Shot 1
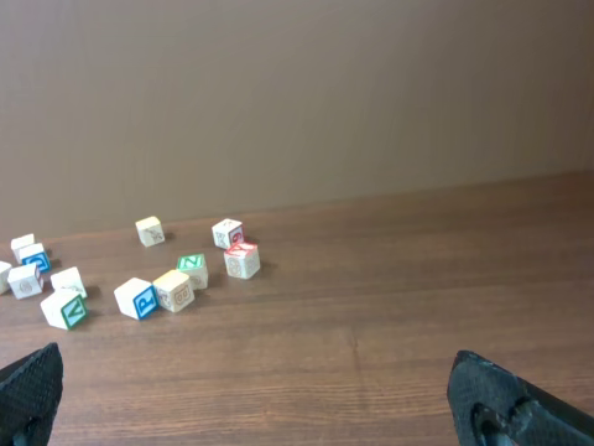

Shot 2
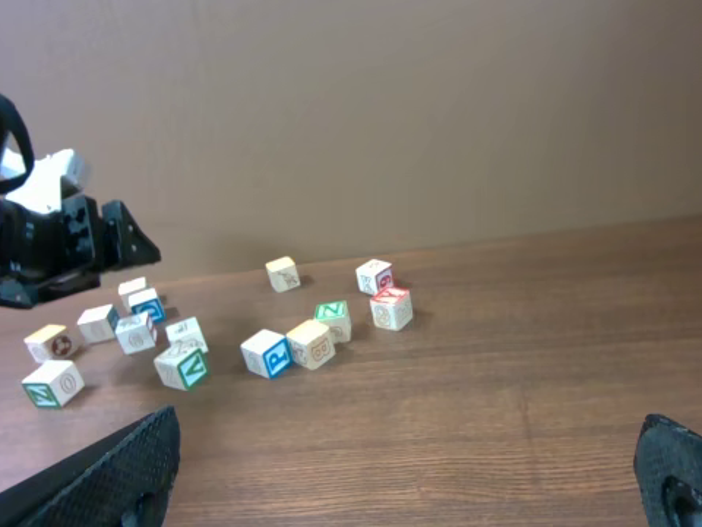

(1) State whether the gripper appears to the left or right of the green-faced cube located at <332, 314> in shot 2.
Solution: right
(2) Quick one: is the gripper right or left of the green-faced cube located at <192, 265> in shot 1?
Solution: right
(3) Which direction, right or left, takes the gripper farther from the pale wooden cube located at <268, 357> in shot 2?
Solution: right
